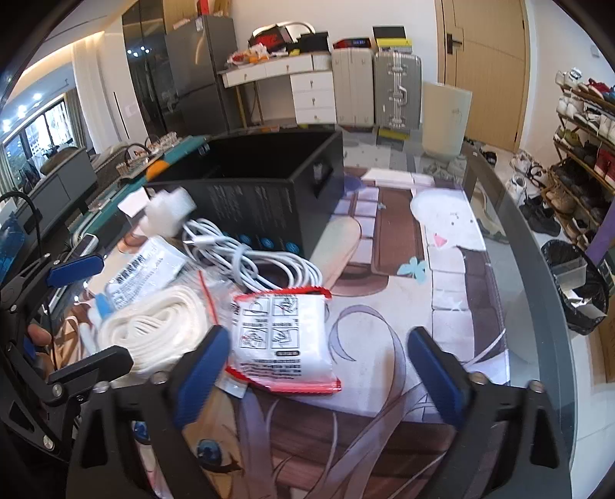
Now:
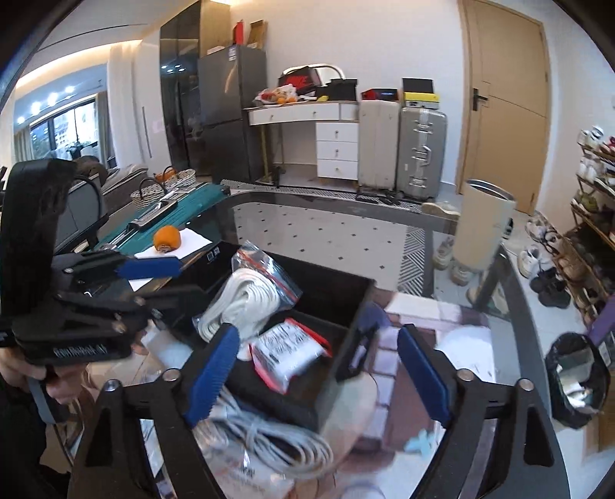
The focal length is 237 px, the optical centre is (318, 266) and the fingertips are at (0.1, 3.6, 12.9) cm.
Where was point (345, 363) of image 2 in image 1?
[307, 173]
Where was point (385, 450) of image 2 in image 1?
[377, 274]
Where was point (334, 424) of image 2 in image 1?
[320, 254]
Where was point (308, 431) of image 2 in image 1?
[294, 255]
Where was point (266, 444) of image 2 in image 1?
[252, 268]
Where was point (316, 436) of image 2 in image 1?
[302, 260]
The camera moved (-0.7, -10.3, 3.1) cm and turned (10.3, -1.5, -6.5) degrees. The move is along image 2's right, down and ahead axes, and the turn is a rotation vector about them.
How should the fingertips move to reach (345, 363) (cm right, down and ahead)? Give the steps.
Same point in image 1: (307, 173)
Lens distortion: too large to triangulate
Depth ≈ 15.0 cm
Right of the camera ≈ 1.8 cm
Down from the camera ≈ 6.5 cm
Offset = (right, down, depth) - fingertips = (1.8, 6.5, 15.0) - (0.1, 3.6, 12.9) = (1.7, 2.9, 2.1) cm
Between the fingers? no
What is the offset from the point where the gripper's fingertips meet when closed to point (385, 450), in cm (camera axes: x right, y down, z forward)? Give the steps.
Same point in image 1: (377, 274)
Lens distortion: too large to triangulate
Depth ≈ 13.8 cm
Right of the camera ≈ 5.3 cm
Down from the camera ≈ 14.5 cm
Offset = (right, down, depth) - fingertips = (5.3, 14.5, 13.8) - (0.1, 3.6, 12.9) = (5.2, 10.9, 0.9) cm
Between the fingers? no
